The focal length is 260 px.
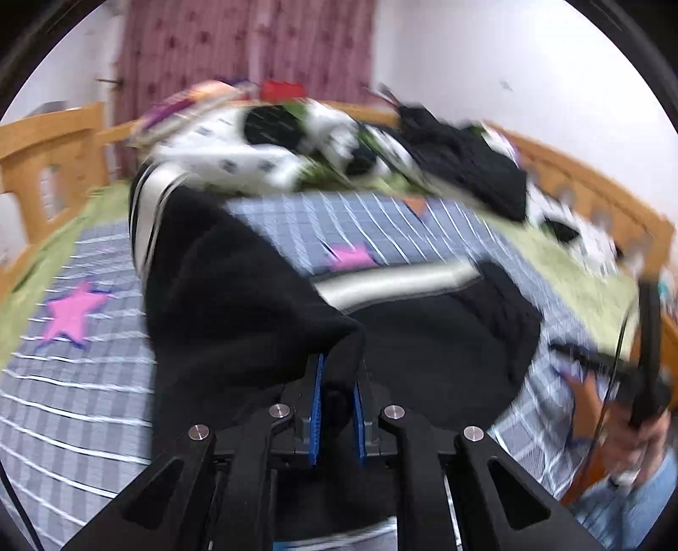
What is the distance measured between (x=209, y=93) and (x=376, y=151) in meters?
0.510

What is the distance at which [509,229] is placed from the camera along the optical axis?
70.2 centimetres

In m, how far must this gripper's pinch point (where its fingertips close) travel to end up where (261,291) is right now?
0.053

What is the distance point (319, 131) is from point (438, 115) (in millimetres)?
1564

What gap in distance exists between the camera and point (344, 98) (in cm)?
196.2

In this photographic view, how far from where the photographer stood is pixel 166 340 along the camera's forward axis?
0.526 ft

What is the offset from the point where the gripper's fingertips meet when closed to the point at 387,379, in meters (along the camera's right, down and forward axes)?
(0.049, 0.043, 0.098)

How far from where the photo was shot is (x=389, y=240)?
475 mm

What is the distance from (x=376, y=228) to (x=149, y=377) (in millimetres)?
460

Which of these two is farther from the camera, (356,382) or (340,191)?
(340,191)

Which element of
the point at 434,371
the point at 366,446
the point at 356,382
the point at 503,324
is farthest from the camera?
the point at 503,324

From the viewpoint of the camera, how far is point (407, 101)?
172.9 cm

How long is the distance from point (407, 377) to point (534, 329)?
0.191m

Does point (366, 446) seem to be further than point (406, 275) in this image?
No

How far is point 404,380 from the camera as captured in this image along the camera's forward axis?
0.230 meters

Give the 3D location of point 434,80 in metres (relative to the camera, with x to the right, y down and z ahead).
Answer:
(0.775, -1.669, 1.407)

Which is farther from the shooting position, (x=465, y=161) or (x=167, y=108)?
(x=465, y=161)

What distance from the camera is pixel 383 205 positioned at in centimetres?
58.6

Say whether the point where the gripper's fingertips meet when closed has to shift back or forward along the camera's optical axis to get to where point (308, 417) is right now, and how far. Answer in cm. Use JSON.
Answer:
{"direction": "back", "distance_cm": 6.0}

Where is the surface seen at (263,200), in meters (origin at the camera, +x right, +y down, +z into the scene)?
(-0.154, -0.202, 0.523)

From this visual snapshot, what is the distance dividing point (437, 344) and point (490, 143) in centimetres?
112.9

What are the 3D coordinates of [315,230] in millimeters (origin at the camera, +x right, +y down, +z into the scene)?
(-36, -119, 476)

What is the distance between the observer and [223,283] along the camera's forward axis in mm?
140

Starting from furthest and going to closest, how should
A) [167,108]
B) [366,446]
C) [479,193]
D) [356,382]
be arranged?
[479,193], [167,108], [356,382], [366,446]

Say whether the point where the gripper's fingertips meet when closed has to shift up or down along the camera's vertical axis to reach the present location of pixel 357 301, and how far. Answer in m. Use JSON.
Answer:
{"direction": "up", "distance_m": 0.026}

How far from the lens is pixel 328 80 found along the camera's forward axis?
1.788m

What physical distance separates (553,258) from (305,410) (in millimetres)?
868
